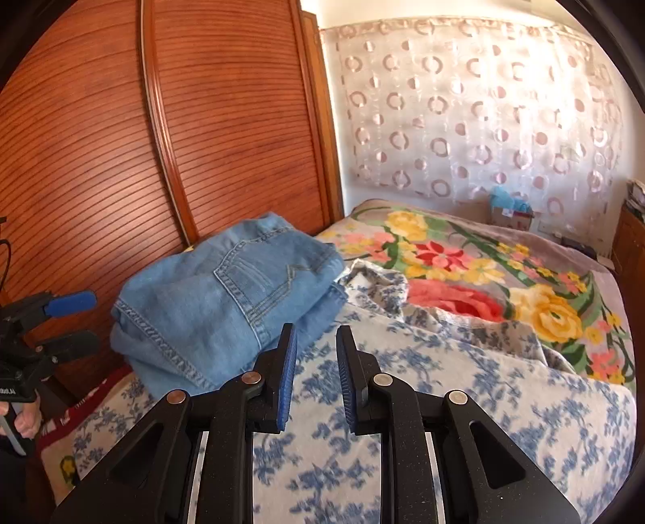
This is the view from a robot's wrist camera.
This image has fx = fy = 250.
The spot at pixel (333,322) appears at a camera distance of 32.0 centimeters.
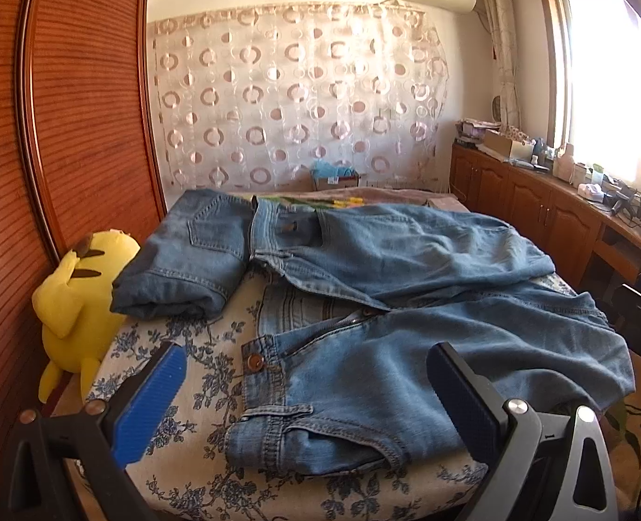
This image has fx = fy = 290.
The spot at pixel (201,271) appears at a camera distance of 32.0 centimeters.
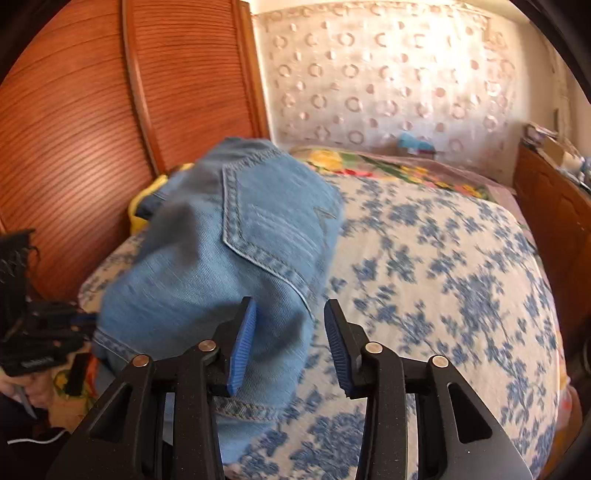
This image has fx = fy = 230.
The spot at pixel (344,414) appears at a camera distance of 12.9 centimeters.
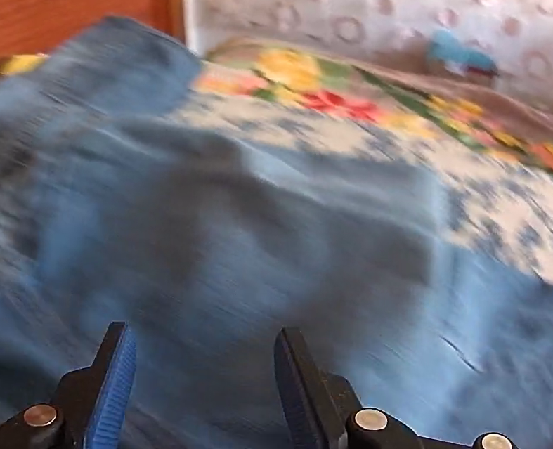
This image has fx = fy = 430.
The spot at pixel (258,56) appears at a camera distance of 127.7 centimeters.
